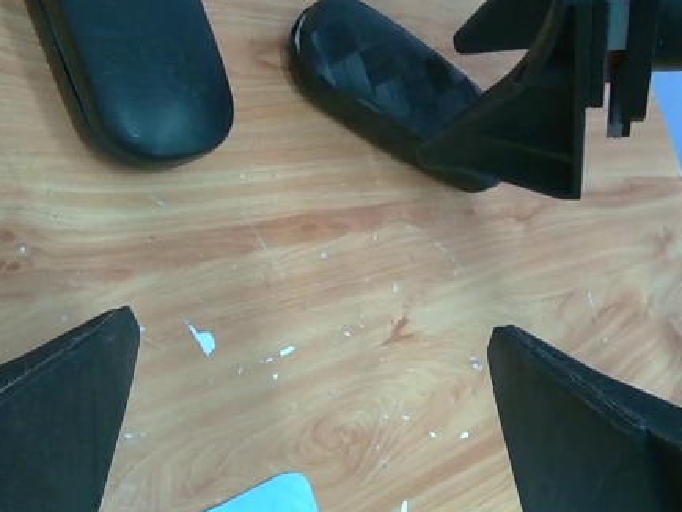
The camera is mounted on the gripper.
between the spot at pixel (x=307, y=366) and the spot at pixel (x=517, y=267) which is further from camera The spot at pixel (x=517, y=267).
Work out how far the spot at pixel (x=362, y=270) is from the spot at pixel (x=517, y=267). Answer in cm. Around 14.5 cm.
Give me the range from the camera to the spot at pixel (x=335, y=25). Answer in cm. Around 30.8 cm.
Give the depth of the spot at pixel (x=362, y=270) relative to the camera. Answer in cm. Around 32.2 cm.
How far away does the spot at pixel (x=583, y=448) sit from the point where this was shot? Answer in cm. Around 9.8 cm.
At what distance from the camera does the spot at pixel (x=280, y=285) appear? Answer in cm. Around 28.5 cm.
What's the camera depth reading for the spot at pixel (x=659, y=459)? Answer in cm. Around 7.8 cm.
